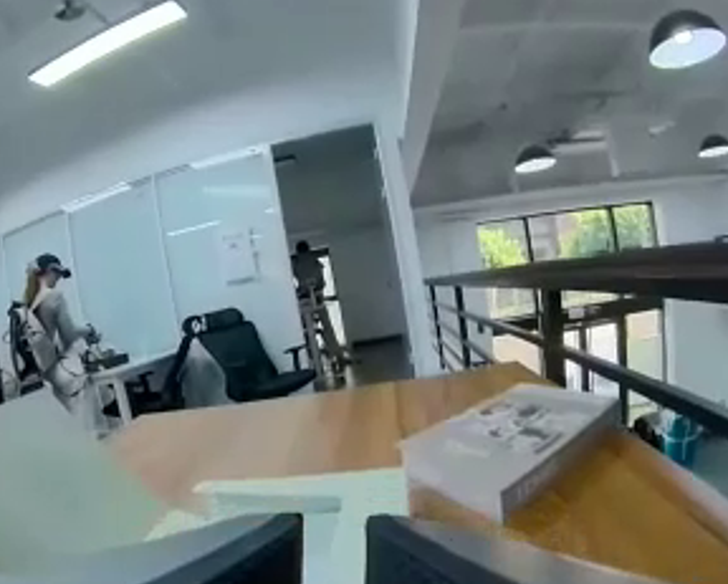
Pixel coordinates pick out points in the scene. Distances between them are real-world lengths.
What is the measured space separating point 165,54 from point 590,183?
556.5cm

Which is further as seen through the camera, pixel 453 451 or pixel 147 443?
pixel 147 443

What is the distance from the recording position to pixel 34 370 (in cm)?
181.7

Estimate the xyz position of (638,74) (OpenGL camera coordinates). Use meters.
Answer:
(3.532, 2.823, -4.033)

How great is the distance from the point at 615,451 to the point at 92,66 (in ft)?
13.741

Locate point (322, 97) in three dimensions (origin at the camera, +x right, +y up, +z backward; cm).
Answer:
(-31.8, 159.0, -291.8)

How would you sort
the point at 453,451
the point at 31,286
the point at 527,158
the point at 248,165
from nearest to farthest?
the point at 453,451 → the point at 31,286 → the point at 248,165 → the point at 527,158

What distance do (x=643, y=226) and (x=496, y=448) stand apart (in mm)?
6995

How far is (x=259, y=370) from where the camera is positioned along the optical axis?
8.745ft

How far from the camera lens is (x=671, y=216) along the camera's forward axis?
17.111 feet

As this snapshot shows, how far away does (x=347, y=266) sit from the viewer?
5687 millimetres

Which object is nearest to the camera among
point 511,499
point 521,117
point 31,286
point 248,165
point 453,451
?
point 511,499

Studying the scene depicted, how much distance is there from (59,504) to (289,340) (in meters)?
2.726

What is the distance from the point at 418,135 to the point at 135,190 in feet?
8.120

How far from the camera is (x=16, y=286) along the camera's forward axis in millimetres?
3021

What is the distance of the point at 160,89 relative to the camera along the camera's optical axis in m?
2.960

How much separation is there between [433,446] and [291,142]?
302.2 centimetres

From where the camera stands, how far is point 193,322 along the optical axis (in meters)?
2.726

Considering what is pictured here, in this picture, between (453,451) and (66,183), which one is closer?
(453,451)

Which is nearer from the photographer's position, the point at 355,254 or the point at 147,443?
the point at 147,443

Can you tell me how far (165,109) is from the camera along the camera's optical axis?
9.773ft

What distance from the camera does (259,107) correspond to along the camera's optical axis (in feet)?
9.670

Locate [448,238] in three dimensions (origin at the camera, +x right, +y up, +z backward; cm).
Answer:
(126.7, 80.1, -563.8)
